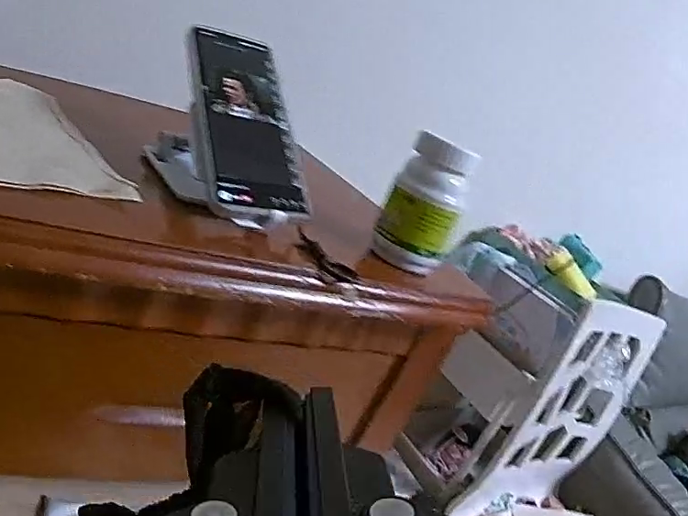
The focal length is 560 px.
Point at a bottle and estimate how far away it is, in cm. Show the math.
Position in the image: (427, 198)
Edge pixels: (390, 190), (459, 218)
Size in the image = √((459 − 390)² + (218 − 190)²) = 74 px
True size ≈ 5.5 cm
Distance = focal length × true size / size in the image = 560 × 5.5 / 74 = 41.6 cm
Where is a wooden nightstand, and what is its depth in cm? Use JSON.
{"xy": [14, 331], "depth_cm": 27.9}
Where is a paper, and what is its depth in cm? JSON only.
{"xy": [24, 140], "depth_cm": 33.6}
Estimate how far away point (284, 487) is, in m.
0.088
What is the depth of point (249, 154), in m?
0.348
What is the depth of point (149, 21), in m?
0.565
